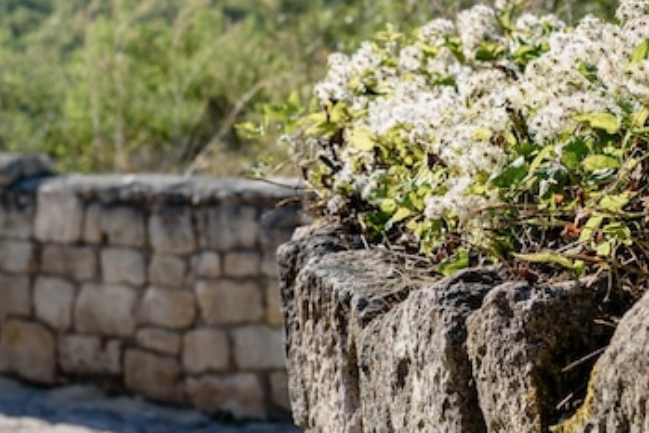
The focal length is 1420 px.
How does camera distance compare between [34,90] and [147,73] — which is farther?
[34,90]

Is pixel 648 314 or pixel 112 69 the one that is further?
pixel 112 69

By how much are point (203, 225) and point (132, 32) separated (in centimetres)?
526

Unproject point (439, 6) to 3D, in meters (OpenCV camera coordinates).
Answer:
(0.32, -0.59, 3.95)

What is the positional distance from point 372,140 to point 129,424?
14.5 ft

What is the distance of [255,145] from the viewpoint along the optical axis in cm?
920

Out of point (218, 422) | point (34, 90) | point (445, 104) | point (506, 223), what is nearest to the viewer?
point (506, 223)

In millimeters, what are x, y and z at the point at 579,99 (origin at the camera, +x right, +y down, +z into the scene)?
(364, -167, 2018)

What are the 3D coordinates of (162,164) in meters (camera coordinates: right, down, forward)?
(-1.24, -0.40, 10.96)

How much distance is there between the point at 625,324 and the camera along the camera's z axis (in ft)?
5.35

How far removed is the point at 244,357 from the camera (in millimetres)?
6803

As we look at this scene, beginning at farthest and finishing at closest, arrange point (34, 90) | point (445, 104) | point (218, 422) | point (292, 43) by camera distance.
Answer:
point (34, 90) > point (292, 43) > point (218, 422) > point (445, 104)

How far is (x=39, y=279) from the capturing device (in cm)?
722

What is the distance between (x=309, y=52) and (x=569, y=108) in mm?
7464

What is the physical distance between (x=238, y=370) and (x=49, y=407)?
980 millimetres

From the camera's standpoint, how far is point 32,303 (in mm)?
7246

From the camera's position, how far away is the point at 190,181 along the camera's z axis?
6.81 metres

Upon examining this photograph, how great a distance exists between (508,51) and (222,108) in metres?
8.61

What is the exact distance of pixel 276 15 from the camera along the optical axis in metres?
13.3

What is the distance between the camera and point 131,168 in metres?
10.0

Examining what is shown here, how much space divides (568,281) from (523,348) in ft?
0.41

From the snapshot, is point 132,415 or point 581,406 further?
point 132,415

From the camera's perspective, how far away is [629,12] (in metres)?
2.32
